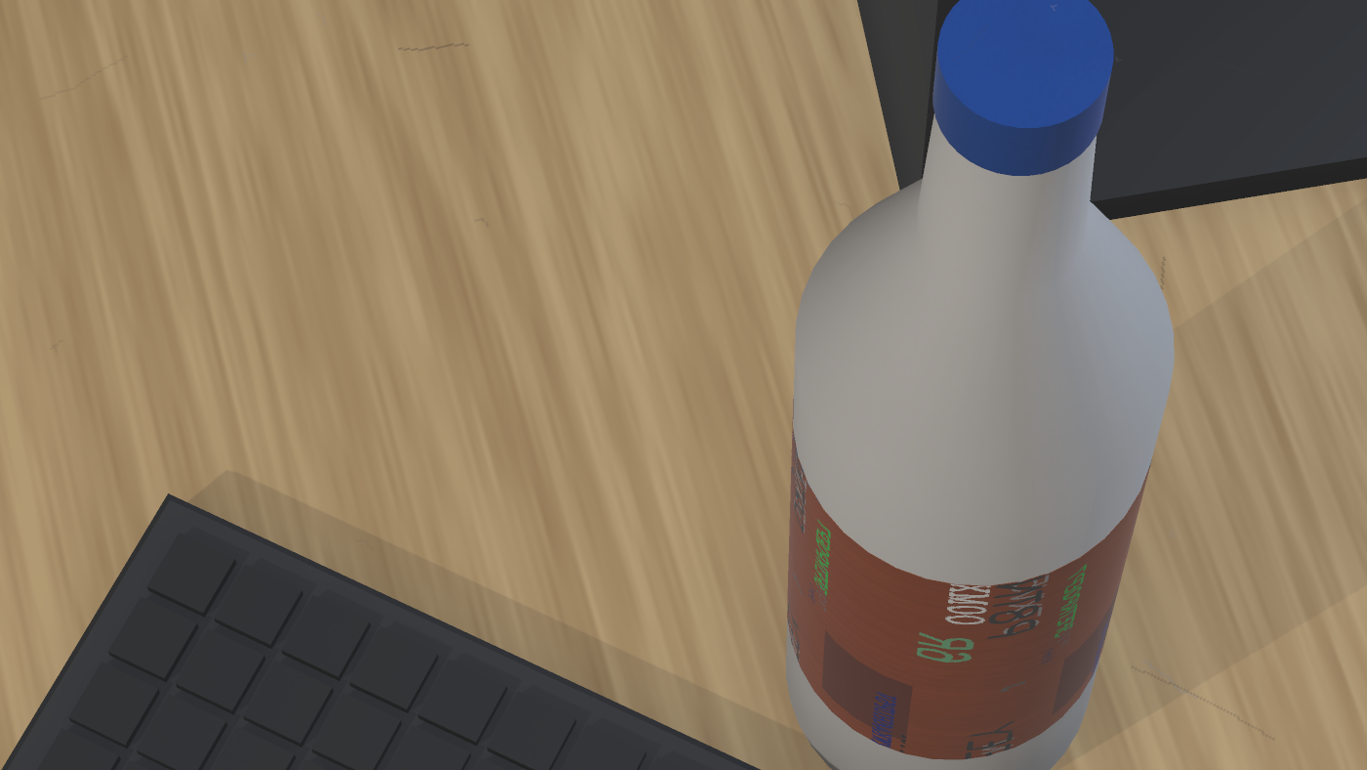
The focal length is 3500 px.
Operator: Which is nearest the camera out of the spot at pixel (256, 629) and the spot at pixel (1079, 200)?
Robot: The nearer to the camera, of the spot at pixel (256, 629) and the spot at pixel (1079, 200), is the spot at pixel (1079, 200).
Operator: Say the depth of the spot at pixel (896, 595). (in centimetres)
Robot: Measured from the camera, the spot at pixel (896, 595) is 73.3 cm away.
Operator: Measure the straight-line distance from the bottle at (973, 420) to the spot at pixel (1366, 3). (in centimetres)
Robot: distance from the bottle at (973, 420) to the spot at pixel (1366, 3) is roughly 31.3 cm
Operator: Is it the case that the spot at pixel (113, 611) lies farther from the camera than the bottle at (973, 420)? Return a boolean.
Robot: true
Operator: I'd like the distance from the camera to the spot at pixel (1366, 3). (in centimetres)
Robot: The depth of the spot at pixel (1366, 3) is 93.4 cm.
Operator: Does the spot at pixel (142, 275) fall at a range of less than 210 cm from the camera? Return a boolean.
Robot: true
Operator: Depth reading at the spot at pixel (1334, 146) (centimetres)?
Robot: From the viewpoint of this photo, the spot at pixel (1334, 146) is 91.6 cm away.
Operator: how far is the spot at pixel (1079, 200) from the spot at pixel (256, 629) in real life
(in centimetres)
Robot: The actual distance between the spot at pixel (256, 629) and the spot at pixel (1079, 200) is close to 30.5 cm.
